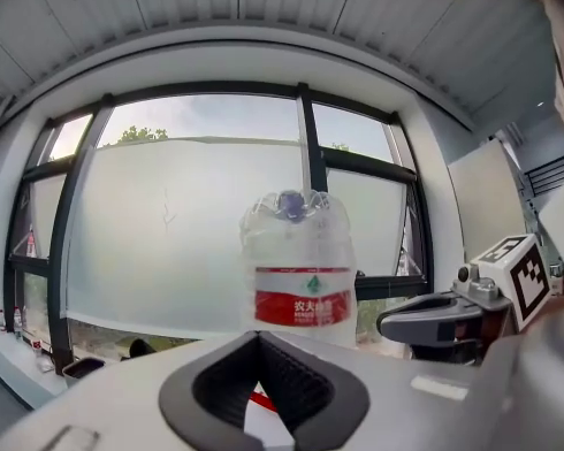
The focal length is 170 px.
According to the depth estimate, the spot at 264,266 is 11.4 inches from the camera.
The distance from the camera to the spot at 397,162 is 55.6 inches.
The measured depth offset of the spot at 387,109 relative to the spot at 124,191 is 23.8 inches.
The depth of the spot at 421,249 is 45.2 inches.
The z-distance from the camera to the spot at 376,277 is 38.6 inches.
